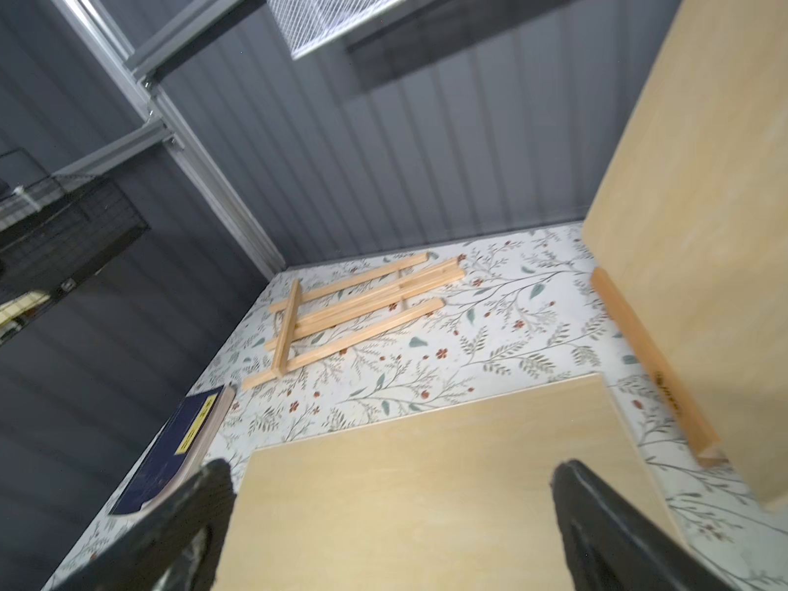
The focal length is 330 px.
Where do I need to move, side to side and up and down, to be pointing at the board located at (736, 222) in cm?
Shift 23.7 cm right and 2.3 cm up.

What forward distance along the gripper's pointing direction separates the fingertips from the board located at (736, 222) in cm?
That'd be 16.7 cm.

